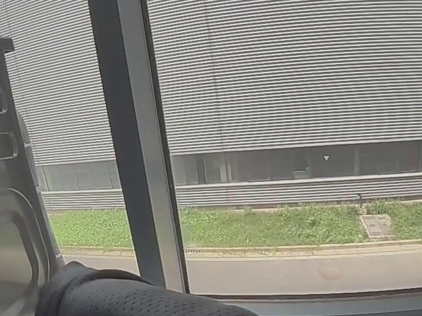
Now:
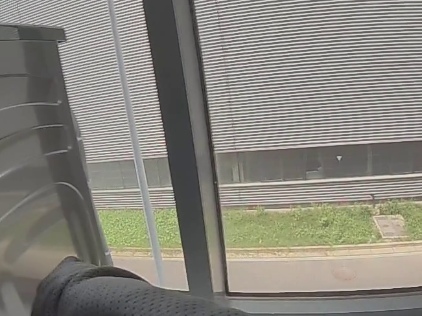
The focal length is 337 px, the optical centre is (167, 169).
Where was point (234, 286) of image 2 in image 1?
[203, 287]
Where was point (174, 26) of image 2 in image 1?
[120, 31]
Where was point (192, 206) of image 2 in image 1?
[142, 210]
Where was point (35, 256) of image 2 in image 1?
out of view
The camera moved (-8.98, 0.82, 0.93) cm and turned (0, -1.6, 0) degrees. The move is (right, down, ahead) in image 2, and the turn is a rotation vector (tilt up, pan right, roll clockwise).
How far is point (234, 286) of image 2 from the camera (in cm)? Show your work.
In image 1: (203, 287)
Lens distortion: too large to triangulate
Depth by eye ~ 96.9 cm
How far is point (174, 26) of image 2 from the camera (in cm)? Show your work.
In image 1: (120, 31)
Lens distortion: too large to triangulate
Depth by eye ~ 63.4 cm
